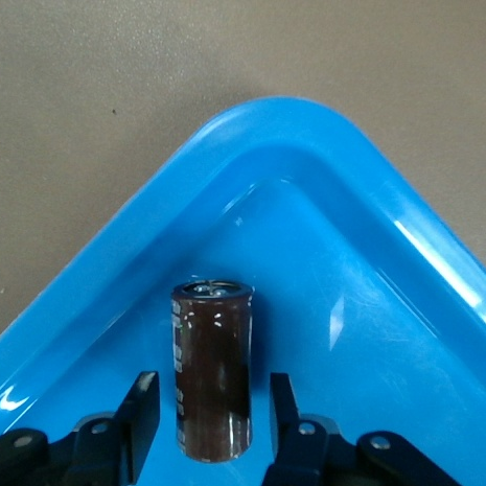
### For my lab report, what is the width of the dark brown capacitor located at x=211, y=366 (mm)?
26 mm.

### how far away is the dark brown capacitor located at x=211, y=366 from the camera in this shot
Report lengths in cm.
13.9 cm.

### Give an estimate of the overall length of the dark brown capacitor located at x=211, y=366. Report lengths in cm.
6.6 cm.

